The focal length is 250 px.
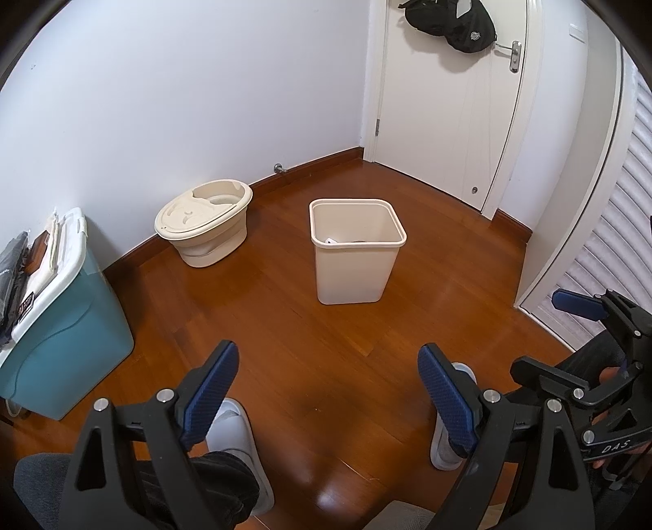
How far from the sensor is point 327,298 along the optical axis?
75.3 cm

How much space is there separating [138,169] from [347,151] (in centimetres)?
125.0

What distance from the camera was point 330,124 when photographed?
4.165ft

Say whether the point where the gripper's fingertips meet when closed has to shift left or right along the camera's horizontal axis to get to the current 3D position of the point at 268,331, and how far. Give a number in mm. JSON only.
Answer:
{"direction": "left", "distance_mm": 166}

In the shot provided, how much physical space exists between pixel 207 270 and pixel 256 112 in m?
0.72

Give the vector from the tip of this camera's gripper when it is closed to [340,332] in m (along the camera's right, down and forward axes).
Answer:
(0.044, 0.132, 0.584)

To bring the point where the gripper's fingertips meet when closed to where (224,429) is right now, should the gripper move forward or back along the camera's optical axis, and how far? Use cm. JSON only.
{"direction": "forward", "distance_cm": 32.2}

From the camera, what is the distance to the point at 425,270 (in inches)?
35.17

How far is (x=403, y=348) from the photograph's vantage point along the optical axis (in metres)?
0.68

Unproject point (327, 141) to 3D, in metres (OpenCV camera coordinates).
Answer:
(0.015, -0.789, 1.340)

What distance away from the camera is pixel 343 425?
0.53 metres

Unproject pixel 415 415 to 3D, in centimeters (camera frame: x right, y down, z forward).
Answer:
(23.3, 36.2, 54.3)

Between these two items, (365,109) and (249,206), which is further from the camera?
(365,109)

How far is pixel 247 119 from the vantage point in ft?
2.99

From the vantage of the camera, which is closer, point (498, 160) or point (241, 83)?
point (241, 83)

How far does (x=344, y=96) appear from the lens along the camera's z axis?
1197mm

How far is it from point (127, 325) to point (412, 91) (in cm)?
174.4

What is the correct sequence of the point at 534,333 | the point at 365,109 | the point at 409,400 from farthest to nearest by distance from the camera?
the point at 365,109
the point at 534,333
the point at 409,400

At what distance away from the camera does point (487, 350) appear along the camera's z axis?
667 millimetres

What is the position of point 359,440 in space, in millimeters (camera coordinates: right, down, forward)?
(82, 398, 504)

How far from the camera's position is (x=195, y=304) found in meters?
0.76

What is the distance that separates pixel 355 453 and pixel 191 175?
43.94 inches

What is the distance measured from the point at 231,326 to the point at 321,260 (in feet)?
1.12

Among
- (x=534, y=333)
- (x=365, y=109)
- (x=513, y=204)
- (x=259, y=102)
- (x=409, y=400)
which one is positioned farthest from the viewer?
(x=365, y=109)

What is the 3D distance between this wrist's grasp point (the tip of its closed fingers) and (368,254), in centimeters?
50.3

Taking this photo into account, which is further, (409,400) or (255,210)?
(255,210)

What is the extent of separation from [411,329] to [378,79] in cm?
140.8
